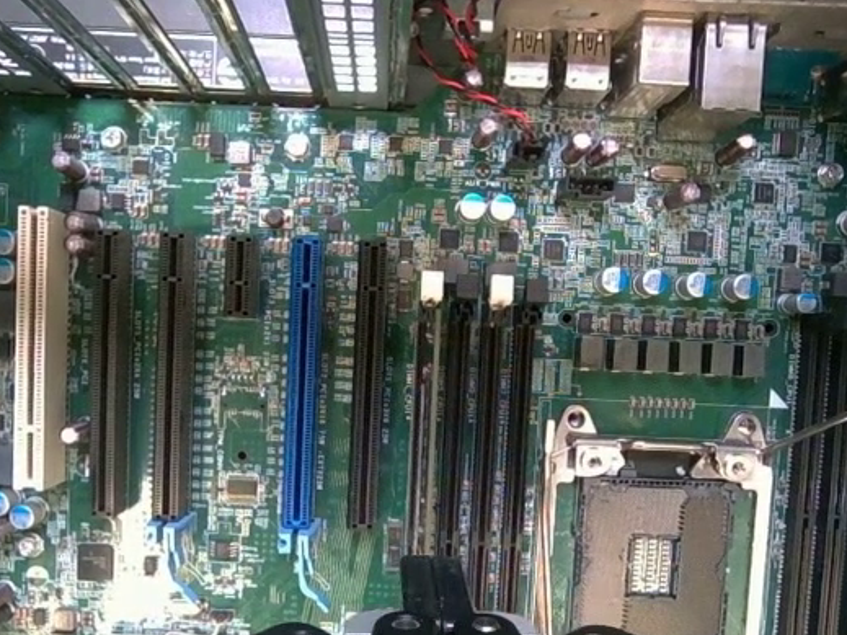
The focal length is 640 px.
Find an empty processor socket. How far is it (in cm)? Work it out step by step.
Location: (655, 554)
Opposite edges: (582, 555), (725, 567)
Span in pixels = √((725 - 582)² + (567 - 555)²) = 144 px
True span ≈ 4.8 cm
Depth = focal length · true span / span in pixels = 640 · 4.8 / 144 = 21.3 cm
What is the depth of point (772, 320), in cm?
20.6
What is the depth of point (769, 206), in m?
0.205
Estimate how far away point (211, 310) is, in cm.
20.7
